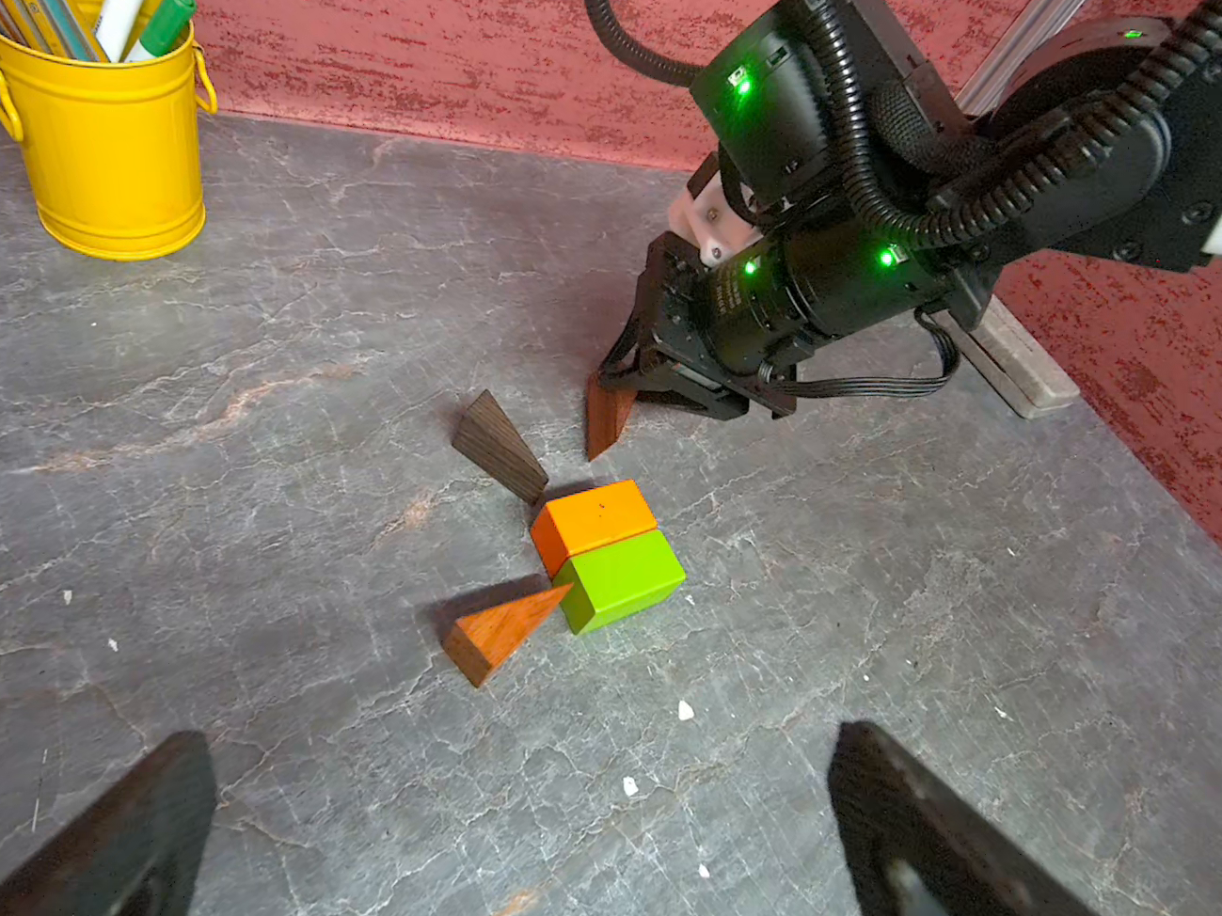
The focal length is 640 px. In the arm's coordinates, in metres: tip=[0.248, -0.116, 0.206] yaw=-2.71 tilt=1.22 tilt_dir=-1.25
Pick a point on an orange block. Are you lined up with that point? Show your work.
Orange block: at (595, 518)
Spot straight below the gripper: (362, 906)
Gap right in the picture: about 0.094 m
Gap up in the picture: about 0.157 m
Picture right, in the arm's axes = (cos(yaw), sin(yaw)) = (cos(-2.71), sin(-2.71)) = (-0.908, -0.418)
Picture up, in the arm's axes = (-sin(yaw), cos(yaw)) = (0.418, -0.908)
Move = gap right * picture right + gap up * picture up = 0.094 * (-0.908, -0.418) + 0.157 * (0.418, -0.908) = (-0.020, -0.182) m
New position = tip + move = (0.248, -0.116) + (-0.020, -0.182) = (0.228, -0.298) m
Distance to move = sqrt((-0.020)^2 + (-0.182)^2) = 0.183 m
Lined up (within 0.02 m)? 0.183 >= 0.02, so no
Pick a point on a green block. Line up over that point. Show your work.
Green block: at (620, 577)
Spot straight below the gripper: (362, 906)
Gap right in the picture: about 0.106 m
Gap up in the picture: about 0.126 m
Picture right, in the arm's axes = (cos(yaw), sin(yaw)) = (cos(-2.71), sin(-2.71)) = (-0.908, -0.418)
Picture up, in the arm's axes = (-sin(yaw), cos(yaw)) = (0.418, -0.908)
Move = gap right * picture right + gap up * picture up = 0.106 * (-0.908, -0.418) + 0.126 * (0.418, -0.908) = (-0.044, -0.159) m
New position = tip + move = (0.248, -0.116) + (-0.044, -0.159) = (0.204, -0.275) m
Distance to move = sqrt((-0.044)^2 + (-0.159)^2) = 0.165 m
Already lined up (within 0.02 m)? 0.165 >= 0.02, so no
